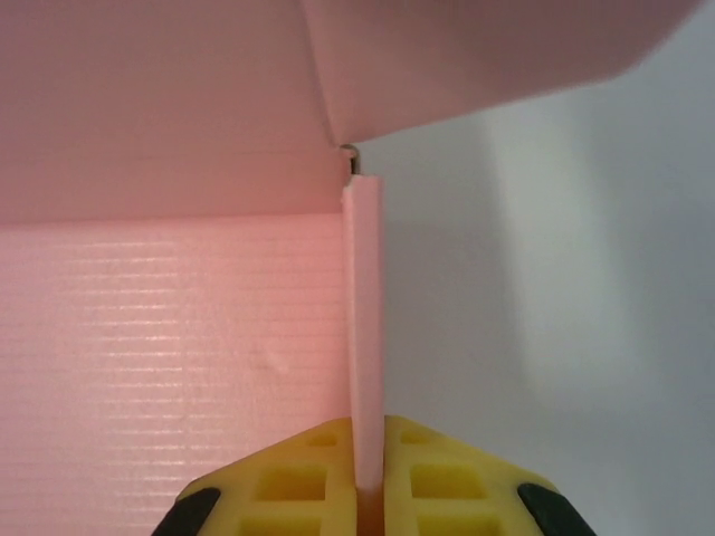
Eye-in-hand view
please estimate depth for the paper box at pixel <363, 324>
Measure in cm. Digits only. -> 5.6
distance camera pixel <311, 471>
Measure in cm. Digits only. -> 7.1
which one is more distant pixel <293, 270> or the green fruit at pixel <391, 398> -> No green fruit visible
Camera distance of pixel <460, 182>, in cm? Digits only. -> 11.7
